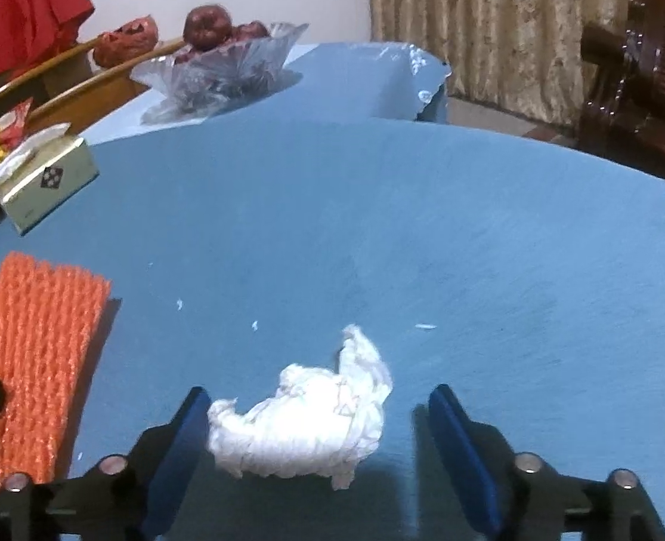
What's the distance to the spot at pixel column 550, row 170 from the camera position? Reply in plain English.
Measured from the camera, the spot at pixel column 550, row 170 is 226 millimeters away.

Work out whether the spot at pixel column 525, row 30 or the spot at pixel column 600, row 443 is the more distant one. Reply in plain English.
In this photo, of the spot at pixel column 525, row 30 and the spot at pixel column 600, row 443, the more distant one is the spot at pixel column 525, row 30.

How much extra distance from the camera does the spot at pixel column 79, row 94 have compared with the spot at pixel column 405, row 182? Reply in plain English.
Seen from the camera, the spot at pixel column 79, row 94 lies further off than the spot at pixel column 405, row 182 by about 589 millimeters.

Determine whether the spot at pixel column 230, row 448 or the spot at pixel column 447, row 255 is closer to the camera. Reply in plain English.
The nearer to the camera, of the spot at pixel column 230, row 448 and the spot at pixel column 447, row 255, is the spot at pixel column 230, row 448.

